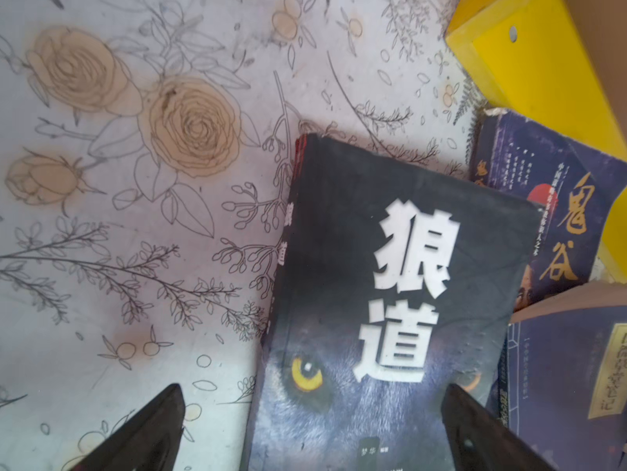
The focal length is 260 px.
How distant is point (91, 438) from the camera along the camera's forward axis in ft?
0.340

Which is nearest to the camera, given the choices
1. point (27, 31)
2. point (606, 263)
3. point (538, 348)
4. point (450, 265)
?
point (27, 31)

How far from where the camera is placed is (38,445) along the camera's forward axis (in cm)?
9.7

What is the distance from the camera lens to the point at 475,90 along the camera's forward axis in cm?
19.5

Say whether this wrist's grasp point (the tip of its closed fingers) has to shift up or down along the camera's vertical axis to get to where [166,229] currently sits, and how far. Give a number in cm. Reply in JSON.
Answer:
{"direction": "up", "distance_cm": 5.7}

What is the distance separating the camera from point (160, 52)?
0.110m

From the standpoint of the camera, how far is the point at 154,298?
0.112 meters

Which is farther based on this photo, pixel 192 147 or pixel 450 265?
pixel 450 265

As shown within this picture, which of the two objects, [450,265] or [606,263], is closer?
[450,265]

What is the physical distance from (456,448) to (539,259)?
0.632ft

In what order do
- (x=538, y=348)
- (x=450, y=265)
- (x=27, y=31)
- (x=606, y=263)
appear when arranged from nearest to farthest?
(x=27, y=31), (x=450, y=265), (x=538, y=348), (x=606, y=263)

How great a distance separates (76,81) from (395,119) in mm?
152

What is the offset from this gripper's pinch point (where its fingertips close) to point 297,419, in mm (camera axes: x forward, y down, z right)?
(37, 31, -8)

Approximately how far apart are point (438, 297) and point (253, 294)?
0.344ft

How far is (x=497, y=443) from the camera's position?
0.217ft

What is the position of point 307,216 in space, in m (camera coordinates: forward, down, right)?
(0.127, -0.008, -0.003)

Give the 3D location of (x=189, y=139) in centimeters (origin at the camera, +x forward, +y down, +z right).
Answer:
(11.6, -3.8, -5.4)

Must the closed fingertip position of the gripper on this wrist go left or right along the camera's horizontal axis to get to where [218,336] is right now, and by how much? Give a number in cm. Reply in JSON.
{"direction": "left", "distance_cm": 4.5}

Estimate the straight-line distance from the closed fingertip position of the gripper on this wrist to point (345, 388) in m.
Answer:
0.054

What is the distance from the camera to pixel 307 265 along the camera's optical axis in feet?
0.420

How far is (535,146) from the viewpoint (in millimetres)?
192

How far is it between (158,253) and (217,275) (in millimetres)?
26

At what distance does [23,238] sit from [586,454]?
412mm

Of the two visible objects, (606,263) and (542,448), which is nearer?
(542,448)

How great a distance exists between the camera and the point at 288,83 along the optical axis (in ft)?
0.440

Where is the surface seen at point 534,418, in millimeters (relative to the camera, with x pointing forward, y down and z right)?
(203, 137, 177)
